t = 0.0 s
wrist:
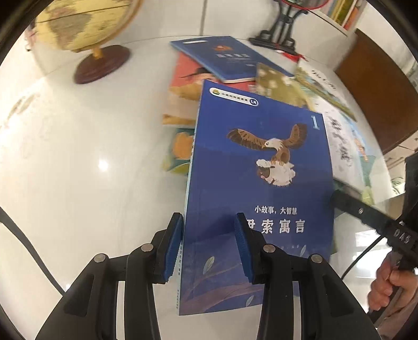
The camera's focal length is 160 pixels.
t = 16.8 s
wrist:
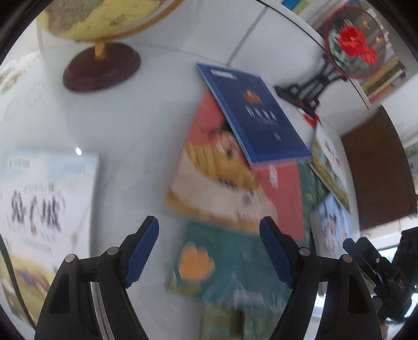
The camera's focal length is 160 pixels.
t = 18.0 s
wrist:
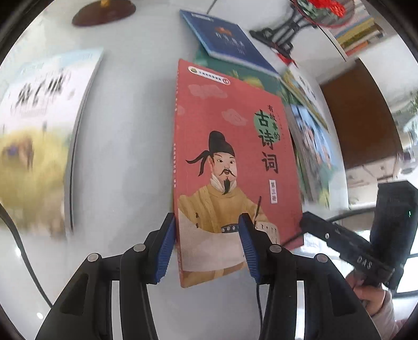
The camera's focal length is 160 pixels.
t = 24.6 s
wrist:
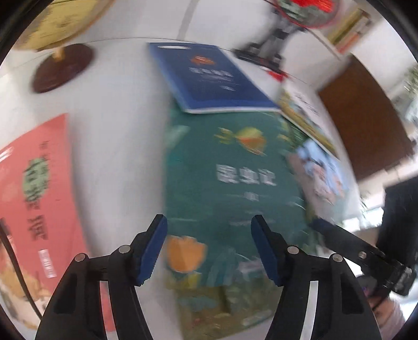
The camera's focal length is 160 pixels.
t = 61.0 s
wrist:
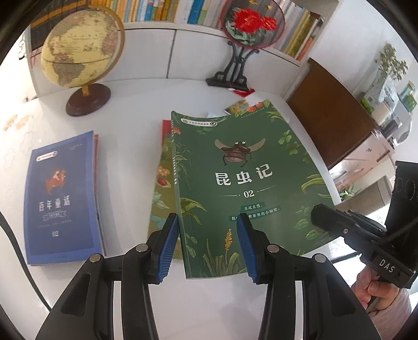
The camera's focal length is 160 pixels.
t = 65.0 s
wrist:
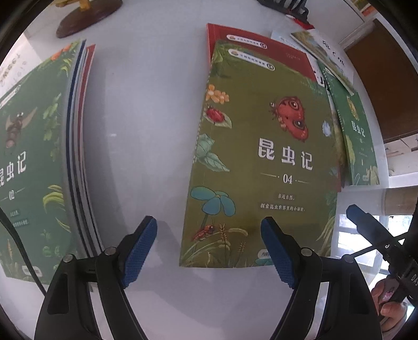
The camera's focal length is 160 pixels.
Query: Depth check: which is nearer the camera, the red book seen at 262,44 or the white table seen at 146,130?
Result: white table
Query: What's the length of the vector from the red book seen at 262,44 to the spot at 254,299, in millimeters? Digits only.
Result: 305
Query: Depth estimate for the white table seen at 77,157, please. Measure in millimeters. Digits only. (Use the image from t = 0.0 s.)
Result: 159
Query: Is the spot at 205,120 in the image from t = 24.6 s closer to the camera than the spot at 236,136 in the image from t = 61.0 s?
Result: yes
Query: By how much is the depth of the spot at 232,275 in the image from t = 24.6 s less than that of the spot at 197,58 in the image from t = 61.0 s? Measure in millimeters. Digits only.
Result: 296
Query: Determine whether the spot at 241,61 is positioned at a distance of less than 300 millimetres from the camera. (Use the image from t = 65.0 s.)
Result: yes
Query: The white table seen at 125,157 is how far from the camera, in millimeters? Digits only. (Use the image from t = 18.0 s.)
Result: 132
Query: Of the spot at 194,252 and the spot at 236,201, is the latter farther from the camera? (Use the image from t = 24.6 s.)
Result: yes
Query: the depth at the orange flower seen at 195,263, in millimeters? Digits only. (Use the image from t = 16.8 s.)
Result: 116
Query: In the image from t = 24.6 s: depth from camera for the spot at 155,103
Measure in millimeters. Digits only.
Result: 183
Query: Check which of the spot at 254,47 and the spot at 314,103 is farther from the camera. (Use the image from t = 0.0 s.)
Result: spot at 254,47
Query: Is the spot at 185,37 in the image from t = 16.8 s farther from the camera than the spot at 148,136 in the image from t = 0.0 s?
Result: yes
